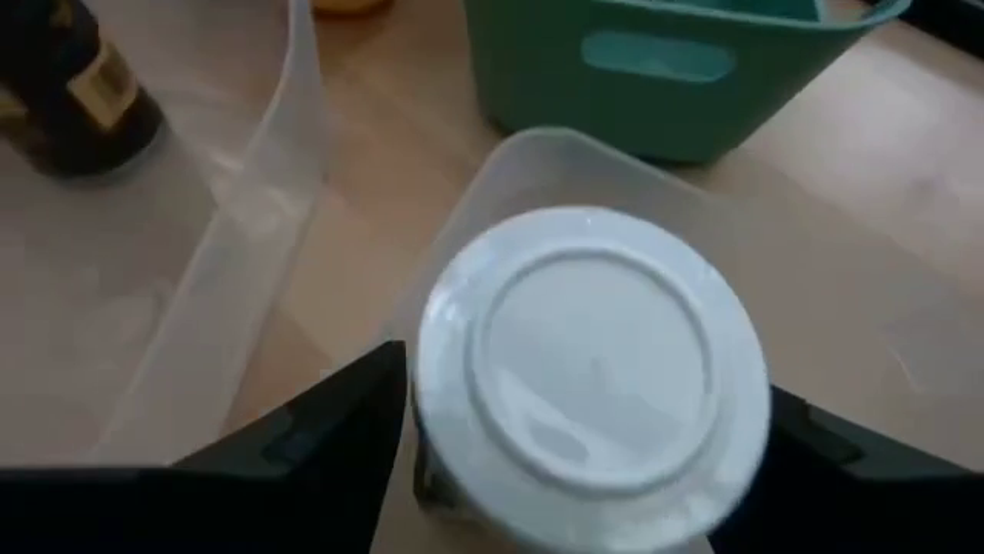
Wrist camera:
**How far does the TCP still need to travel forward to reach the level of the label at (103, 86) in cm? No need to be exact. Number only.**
8

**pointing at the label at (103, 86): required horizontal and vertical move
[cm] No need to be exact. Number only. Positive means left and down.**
[+14, -6]

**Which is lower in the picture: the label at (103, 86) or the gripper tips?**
the gripper tips

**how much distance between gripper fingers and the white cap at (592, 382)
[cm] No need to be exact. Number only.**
4

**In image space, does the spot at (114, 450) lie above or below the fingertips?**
below

